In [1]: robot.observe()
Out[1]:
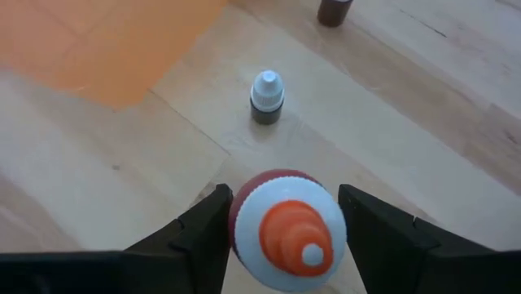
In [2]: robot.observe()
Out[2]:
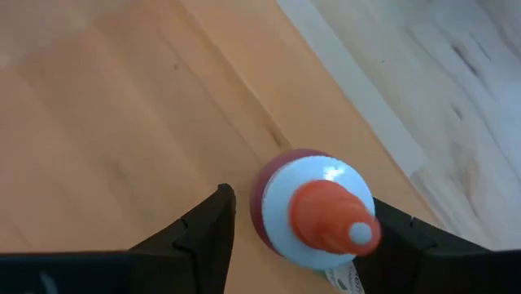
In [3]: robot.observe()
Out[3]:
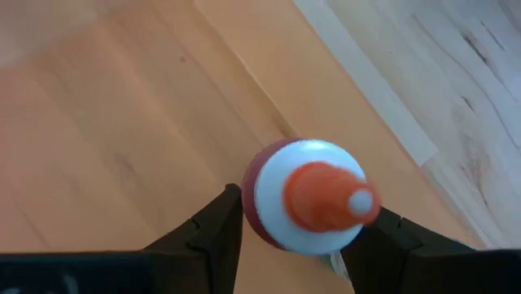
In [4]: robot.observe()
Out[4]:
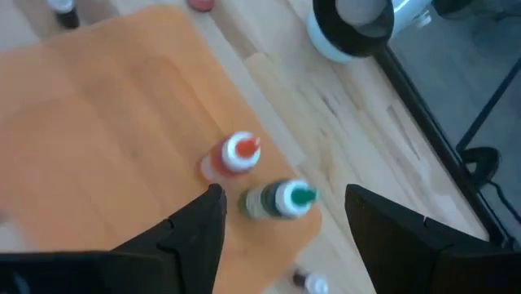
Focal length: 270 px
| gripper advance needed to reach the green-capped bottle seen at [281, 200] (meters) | 0.09 |
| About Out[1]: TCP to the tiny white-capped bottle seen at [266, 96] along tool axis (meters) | 0.04 |
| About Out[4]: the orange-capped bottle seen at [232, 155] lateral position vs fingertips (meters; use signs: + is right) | -0.03 |
